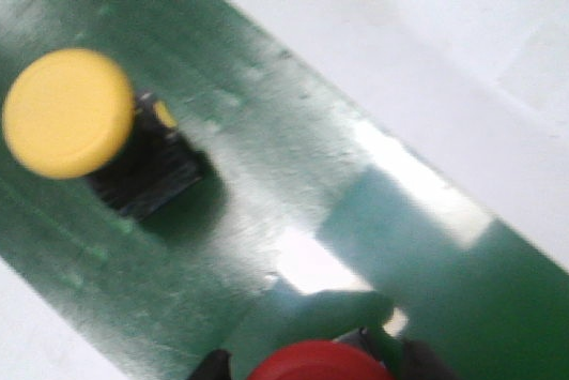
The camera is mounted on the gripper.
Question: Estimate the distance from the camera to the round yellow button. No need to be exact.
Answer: 6 inches

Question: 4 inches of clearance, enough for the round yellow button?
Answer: yes

